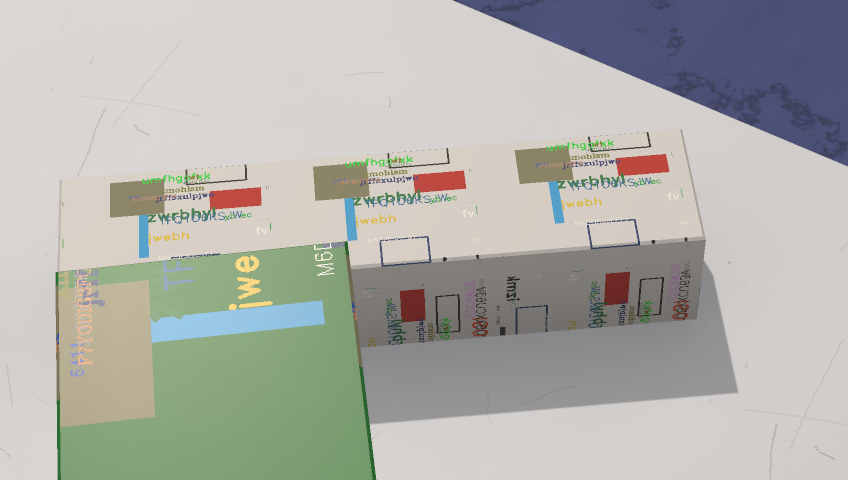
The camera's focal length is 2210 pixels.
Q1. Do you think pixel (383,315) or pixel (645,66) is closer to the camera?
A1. Pixel (383,315)

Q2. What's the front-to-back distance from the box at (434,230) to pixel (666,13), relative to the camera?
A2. Approx. 142.9 centimeters

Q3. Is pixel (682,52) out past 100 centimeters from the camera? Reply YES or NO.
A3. YES

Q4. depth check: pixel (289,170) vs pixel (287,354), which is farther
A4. Pixel (289,170)

